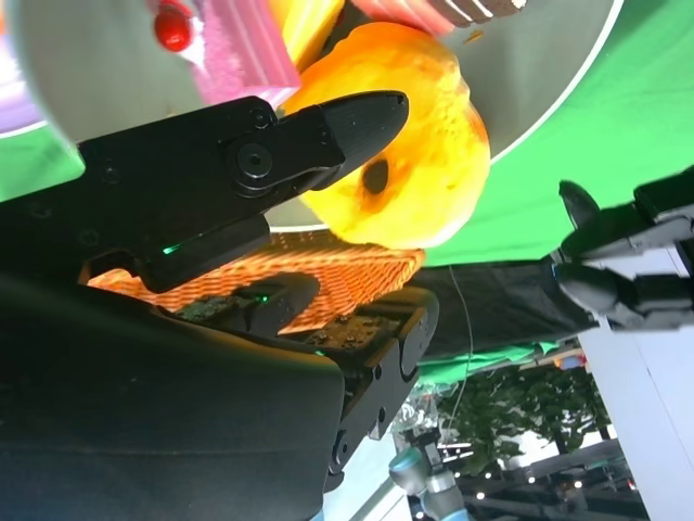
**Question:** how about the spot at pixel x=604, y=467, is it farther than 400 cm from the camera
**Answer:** Yes

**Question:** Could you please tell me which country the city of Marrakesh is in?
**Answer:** Morocco

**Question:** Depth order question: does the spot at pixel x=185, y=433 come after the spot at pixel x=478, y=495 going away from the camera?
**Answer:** No

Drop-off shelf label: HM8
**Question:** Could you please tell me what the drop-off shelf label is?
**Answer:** HM8

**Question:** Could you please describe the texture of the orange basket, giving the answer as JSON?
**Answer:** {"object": "basket", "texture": "woven"}

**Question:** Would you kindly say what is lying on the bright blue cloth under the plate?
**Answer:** The cloth under the plate is actually green, not blue, and the plate is lying on it.

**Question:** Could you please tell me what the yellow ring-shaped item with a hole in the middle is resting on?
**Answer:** It is resting on a round, light grey plate.

